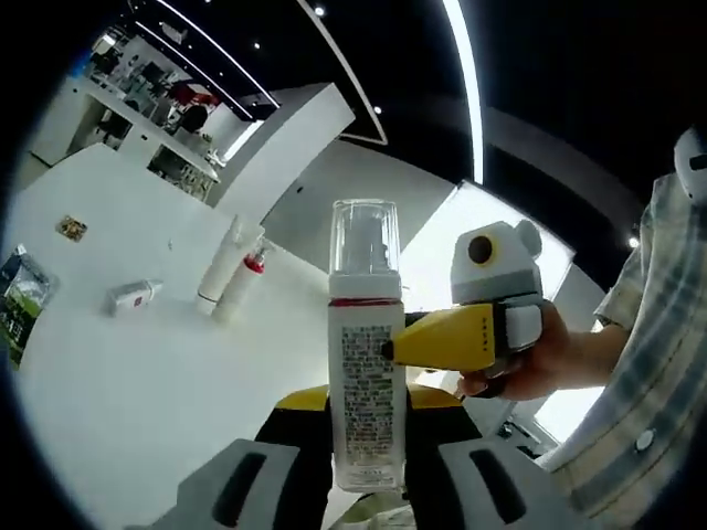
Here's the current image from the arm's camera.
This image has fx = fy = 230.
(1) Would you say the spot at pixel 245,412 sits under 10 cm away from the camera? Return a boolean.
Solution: false
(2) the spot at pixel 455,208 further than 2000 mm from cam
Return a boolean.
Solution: true
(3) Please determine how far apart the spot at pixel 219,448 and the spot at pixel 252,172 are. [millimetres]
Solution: Estimated: 2770 mm.
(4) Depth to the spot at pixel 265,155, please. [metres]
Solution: The spot at pixel 265,155 sits about 2.234 m away.
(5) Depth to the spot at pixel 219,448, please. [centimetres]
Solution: 16.1 cm, roughly.
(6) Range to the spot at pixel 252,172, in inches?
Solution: I'd say 89.0 in.
